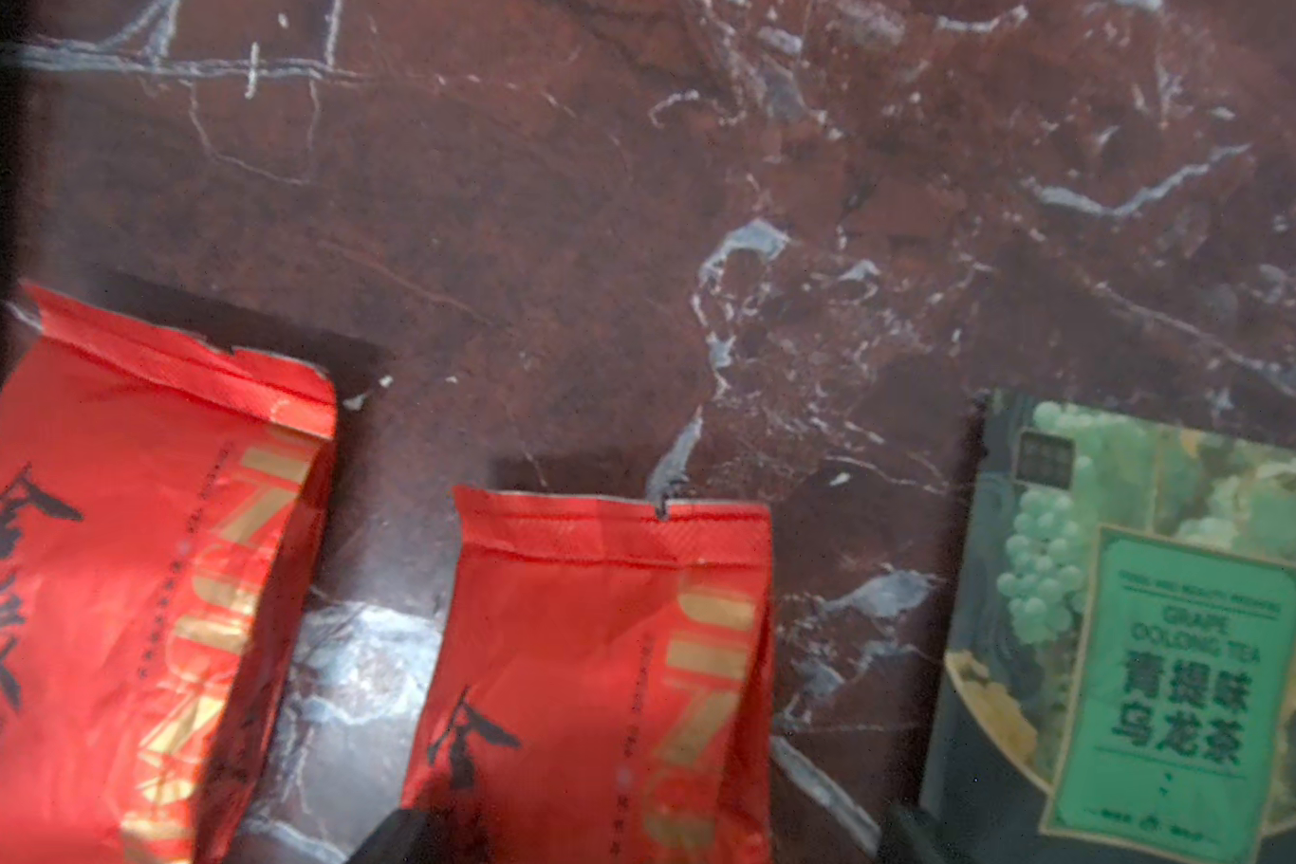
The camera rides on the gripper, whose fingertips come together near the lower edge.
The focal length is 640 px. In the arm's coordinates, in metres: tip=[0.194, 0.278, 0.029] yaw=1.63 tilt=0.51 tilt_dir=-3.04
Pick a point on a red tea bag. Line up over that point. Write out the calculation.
Red tea bag: at (72, 705)
Spot straight below the gripper: (658, 841)
Error right in the image ≈ -0.090 m
Error up in the image ≈ 0.017 m
Image right, in the arm's axes = (cos(yaw), sin(yaw)) = (cos(1.63), sin(1.63)) = (-0.059, 0.998)
Image up, in the arm's axes = (-sin(yaw), cos(yaw)) = (-0.998, -0.059)
Move = error right × image right + error up × image up = -0.090 × (-0.059, 0.998) + 0.017 × (-0.998, -0.059) = (-0.012, -0.091) m
Goal = tip + move = (0.194, 0.278) + (-0.012, -0.091) = (0.182, 0.187) m
Distance to move = √((-0.012)² + (-0.091)²) = 0.092 m
Lined up to begin with (within 0.02 m)? 0.092 ≥ 0.02, so no
